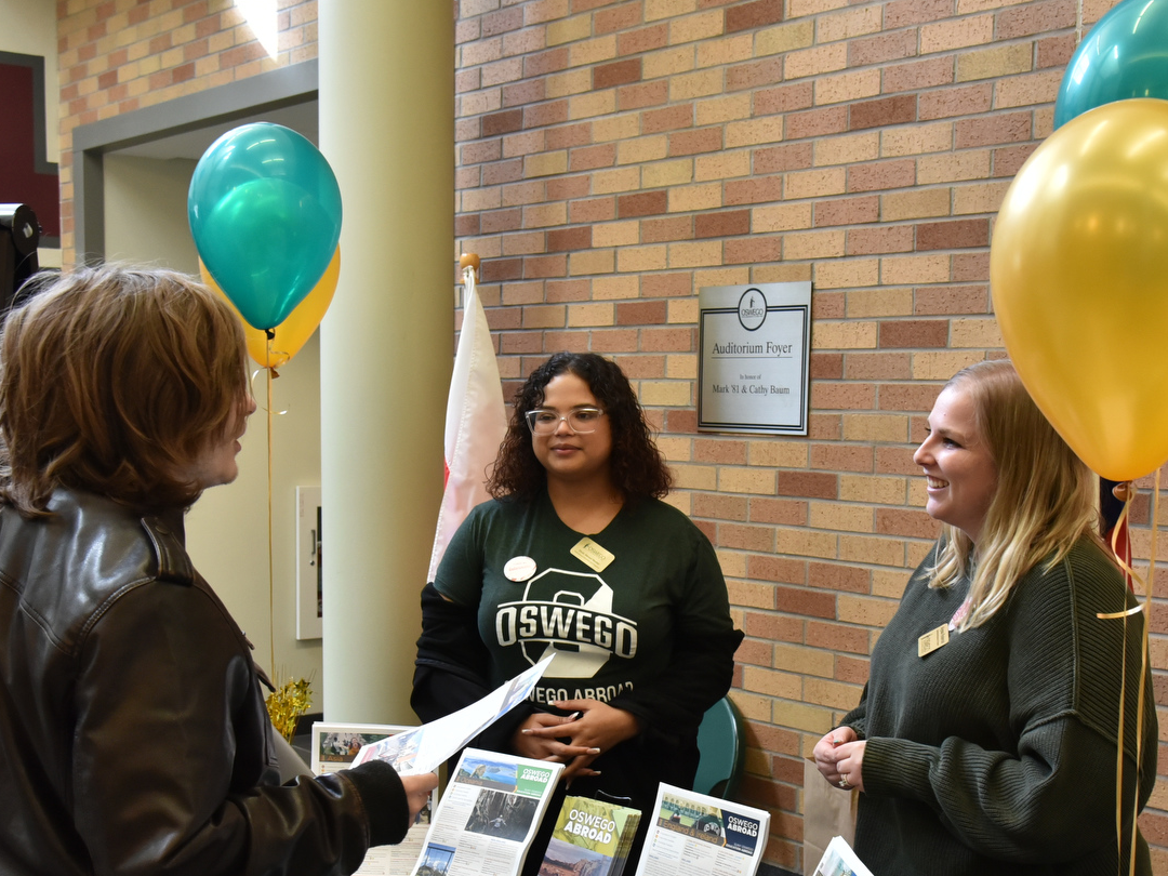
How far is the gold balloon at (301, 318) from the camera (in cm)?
334.4
